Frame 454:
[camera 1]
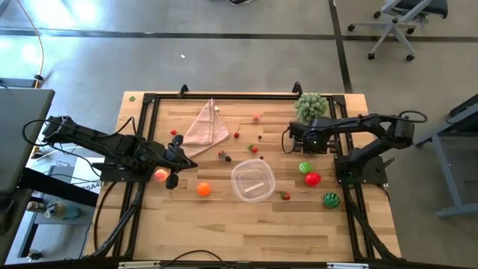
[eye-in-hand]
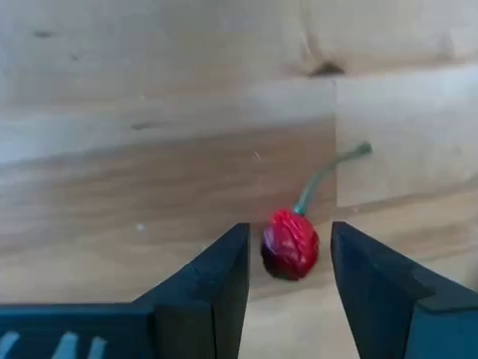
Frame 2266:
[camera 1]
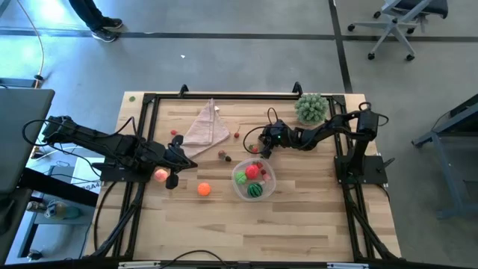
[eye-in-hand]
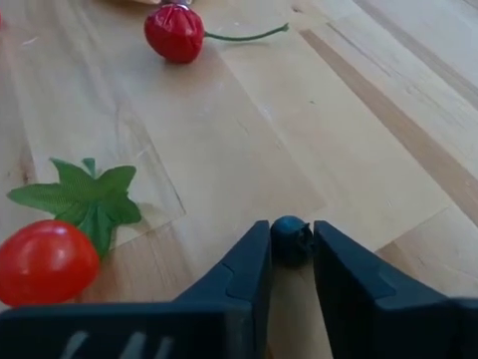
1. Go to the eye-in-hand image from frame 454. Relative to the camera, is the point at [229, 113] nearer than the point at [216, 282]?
no
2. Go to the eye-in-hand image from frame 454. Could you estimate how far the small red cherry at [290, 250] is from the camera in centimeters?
10.5 cm
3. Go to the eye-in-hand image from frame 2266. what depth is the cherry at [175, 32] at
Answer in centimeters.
14.4 cm
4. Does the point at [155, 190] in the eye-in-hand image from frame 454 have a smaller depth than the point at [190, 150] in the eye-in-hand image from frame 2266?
yes
